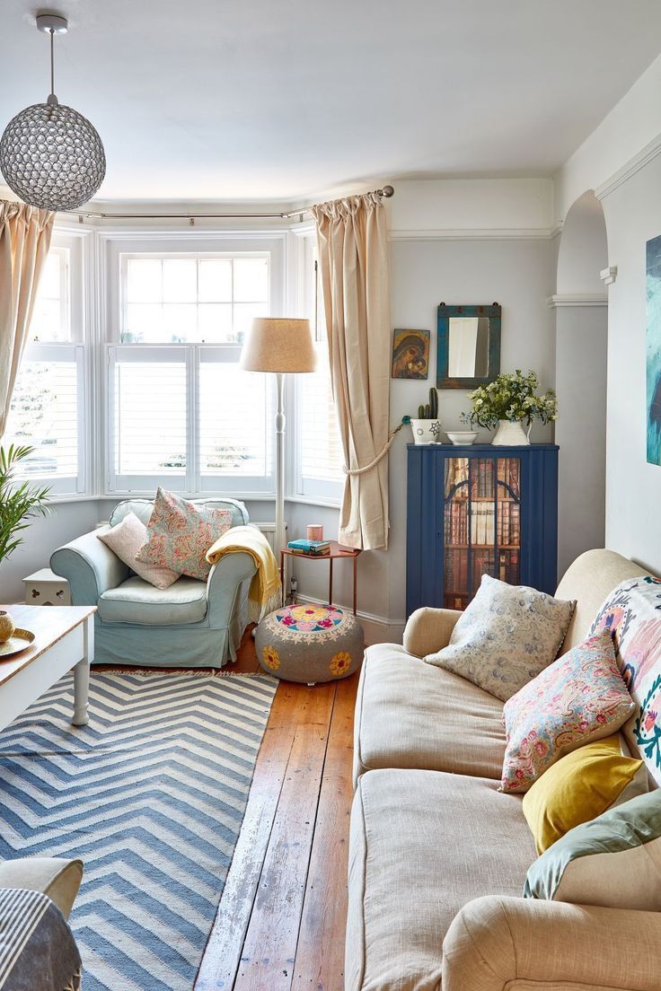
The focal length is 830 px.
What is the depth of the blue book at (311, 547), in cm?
466.0
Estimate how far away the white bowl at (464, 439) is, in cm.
451.2
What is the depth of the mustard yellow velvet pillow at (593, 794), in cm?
169.5
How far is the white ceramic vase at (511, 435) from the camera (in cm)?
446.9
